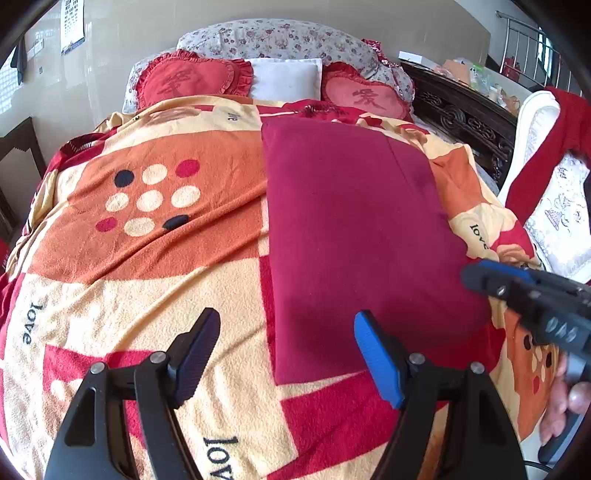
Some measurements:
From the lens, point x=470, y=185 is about 16.4 in away.
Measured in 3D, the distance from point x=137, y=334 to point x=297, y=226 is 6.5 in.
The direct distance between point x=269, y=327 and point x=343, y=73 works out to 39.6 in.
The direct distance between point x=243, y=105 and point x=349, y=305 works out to 18.8 in.
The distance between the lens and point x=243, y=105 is 16.7 in.
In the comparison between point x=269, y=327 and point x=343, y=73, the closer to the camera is point x=269, y=327.
